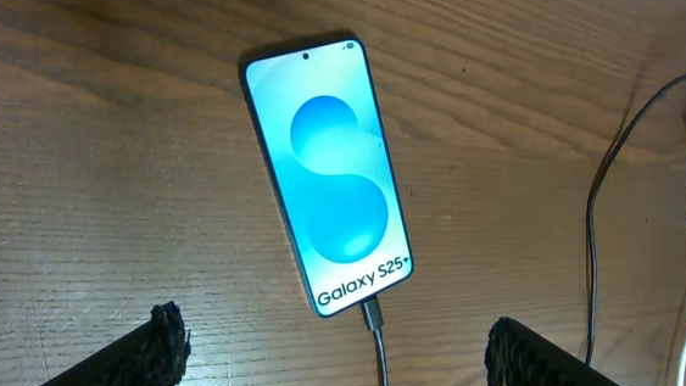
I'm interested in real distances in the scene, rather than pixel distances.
| the spot at pixel [290, 263] / the spot at pixel [555, 167] distance | 9.5 in |
| shallower of the spot at pixel [152, 223] and the spot at pixel [290, 263] | the spot at pixel [152, 223] |
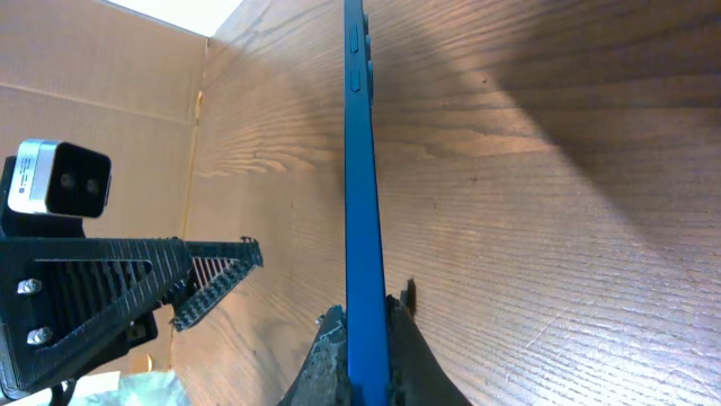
| the spot at pixel [553, 302] / the spot at pixel [158, 42] distance | 36.8 in |
| shallower of the spot at pixel [258, 70] and the spot at pixel [357, 272] | the spot at pixel [357, 272] |
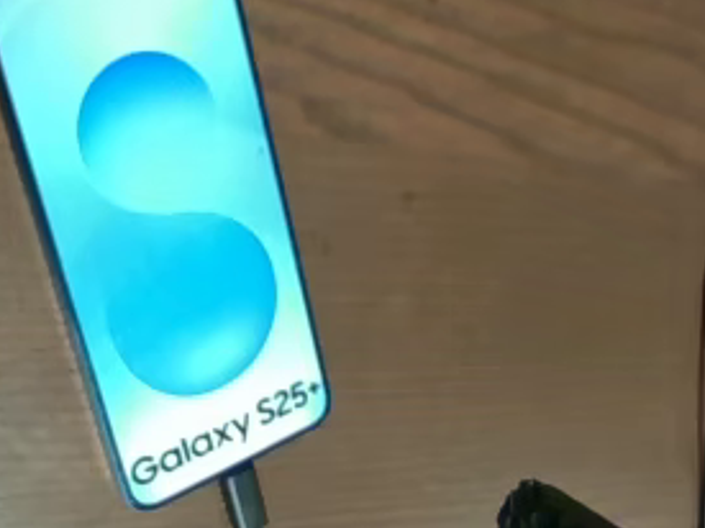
| the spot at pixel [278, 252] / the spot at pixel [116, 452] distance | 3.0 in |
| shallower of the spot at pixel [514, 52] and the spot at pixel [162, 434] | the spot at pixel [162, 434] |
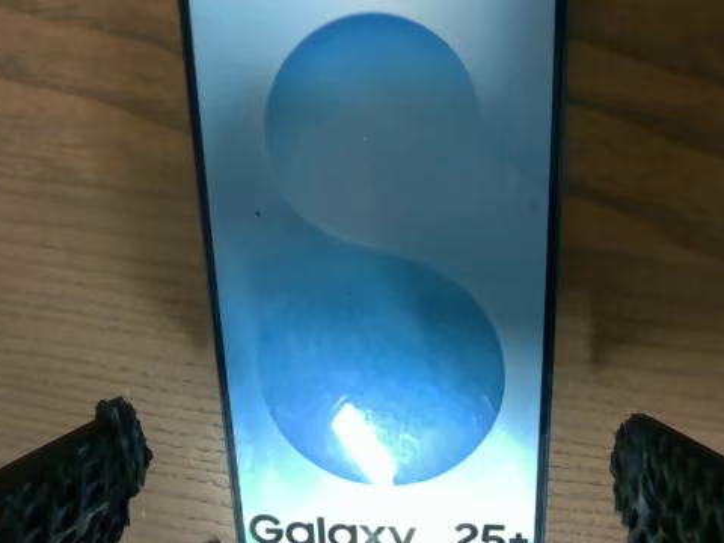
| the spot at pixel [113, 193] / the spot at pixel [291, 153] distance | 1.7 in |
